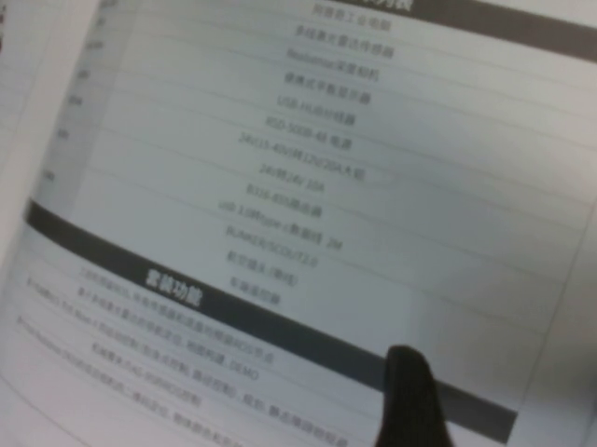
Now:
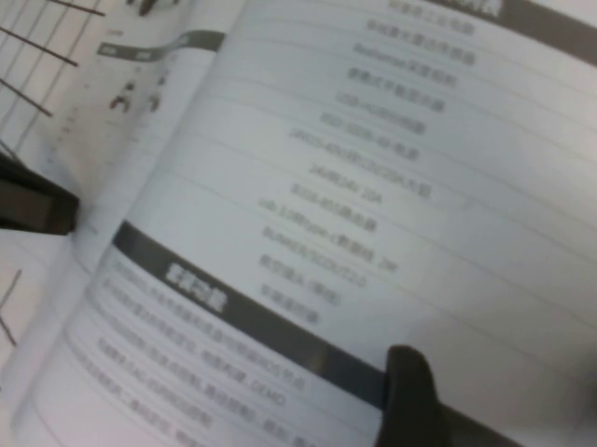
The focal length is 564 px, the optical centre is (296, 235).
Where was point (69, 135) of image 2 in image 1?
out of view
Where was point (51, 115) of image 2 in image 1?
out of view
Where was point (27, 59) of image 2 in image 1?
out of view
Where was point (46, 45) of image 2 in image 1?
out of view
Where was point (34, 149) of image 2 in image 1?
out of view
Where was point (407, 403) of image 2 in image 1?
on the gripper
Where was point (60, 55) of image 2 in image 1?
out of view
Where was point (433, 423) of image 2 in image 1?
on the gripper
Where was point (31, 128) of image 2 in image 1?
out of view
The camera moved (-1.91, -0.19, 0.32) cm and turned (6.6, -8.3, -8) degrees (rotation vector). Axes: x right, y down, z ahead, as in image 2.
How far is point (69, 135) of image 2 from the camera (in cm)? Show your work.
In image 1: out of view, so can't triangulate
Estimated depth ≈ 35.8 cm
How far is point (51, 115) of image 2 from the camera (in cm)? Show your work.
In image 1: out of view, so can't triangulate
Estimated depth ≈ 40.1 cm
